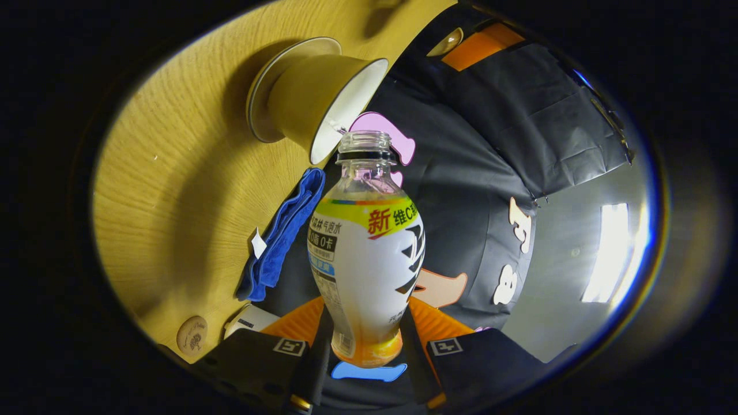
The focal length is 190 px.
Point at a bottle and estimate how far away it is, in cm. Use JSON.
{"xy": [367, 231], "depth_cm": 7.6}
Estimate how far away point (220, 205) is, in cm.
15.8
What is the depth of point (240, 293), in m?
0.321
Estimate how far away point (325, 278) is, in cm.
8.3
